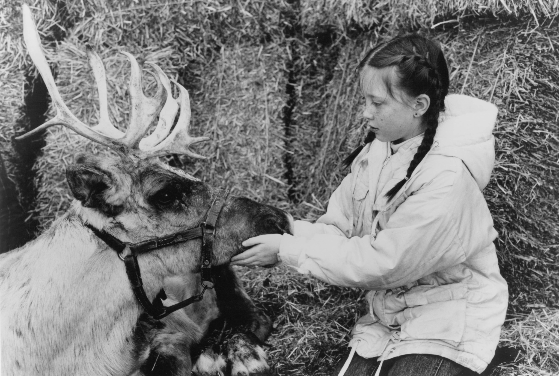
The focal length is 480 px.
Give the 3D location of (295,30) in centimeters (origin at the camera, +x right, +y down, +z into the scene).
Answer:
(16, -157, 477)

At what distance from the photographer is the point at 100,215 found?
8.54ft

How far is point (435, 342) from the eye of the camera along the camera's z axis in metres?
2.61

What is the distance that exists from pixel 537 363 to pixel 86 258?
289cm

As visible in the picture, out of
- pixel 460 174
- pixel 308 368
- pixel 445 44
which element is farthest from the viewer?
pixel 445 44

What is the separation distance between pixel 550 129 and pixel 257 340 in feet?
8.66

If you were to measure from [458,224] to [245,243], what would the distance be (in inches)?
45.0

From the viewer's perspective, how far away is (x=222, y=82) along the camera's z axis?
15.0 feet

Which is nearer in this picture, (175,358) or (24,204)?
(175,358)

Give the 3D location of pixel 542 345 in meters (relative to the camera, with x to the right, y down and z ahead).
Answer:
(1.76, 1.05, 3.20)

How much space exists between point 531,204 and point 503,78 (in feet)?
3.19

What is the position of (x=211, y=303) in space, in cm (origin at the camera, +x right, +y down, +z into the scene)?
(-47, 79, 329)

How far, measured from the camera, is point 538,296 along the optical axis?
141 inches

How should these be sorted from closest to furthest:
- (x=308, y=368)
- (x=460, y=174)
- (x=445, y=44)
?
1. (x=460, y=174)
2. (x=308, y=368)
3. (x=445, y=44)

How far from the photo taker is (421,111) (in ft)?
8.57

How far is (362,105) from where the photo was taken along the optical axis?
430 cm

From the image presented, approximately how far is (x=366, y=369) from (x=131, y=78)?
2233 mm

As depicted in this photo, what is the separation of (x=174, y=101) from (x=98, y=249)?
1.18 meters

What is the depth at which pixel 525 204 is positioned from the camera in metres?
3.56

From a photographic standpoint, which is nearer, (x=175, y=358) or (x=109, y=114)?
(x=175, y=358)

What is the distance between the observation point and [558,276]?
3535 millimetres

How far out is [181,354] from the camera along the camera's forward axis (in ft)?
9.37

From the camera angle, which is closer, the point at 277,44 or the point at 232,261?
the point at 232,261
